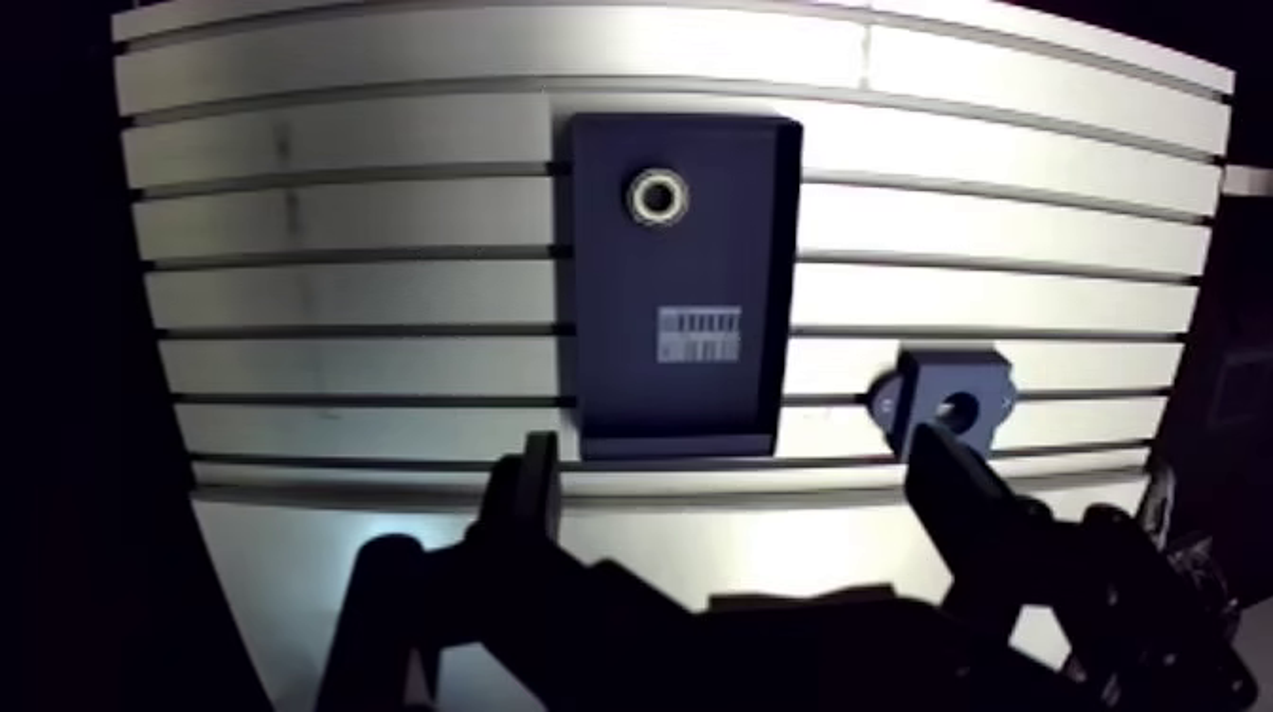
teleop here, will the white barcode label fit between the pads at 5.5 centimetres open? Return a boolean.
true
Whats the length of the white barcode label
5.1 centimetres
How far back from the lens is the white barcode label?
44.4 centimetres
